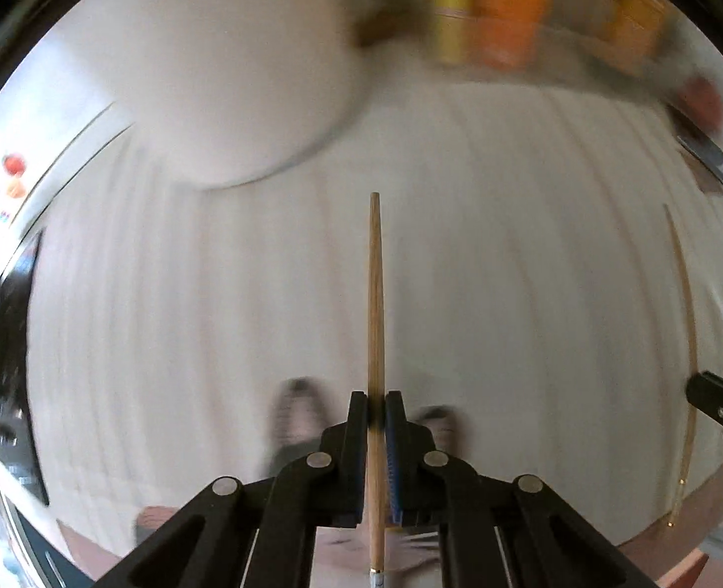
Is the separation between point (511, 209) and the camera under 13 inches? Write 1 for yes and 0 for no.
1
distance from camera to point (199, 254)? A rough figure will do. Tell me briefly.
Measured from the camera, point (199, 254) is 8 inches away.
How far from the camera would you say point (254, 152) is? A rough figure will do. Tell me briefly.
Point (254, 152) sits 7 inches from the camera.
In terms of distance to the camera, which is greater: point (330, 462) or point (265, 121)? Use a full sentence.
In terms of distance to the camera, between point (330, 462) and point (265, 121) the larger belongs to point (265, 121).
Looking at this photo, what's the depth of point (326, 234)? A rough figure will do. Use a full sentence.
The estimated depth of point (326, 234) from the camera is 7 inches.
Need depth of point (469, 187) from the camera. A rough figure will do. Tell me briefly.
Point (469, 187) appears at a camera distance of 7 inches.
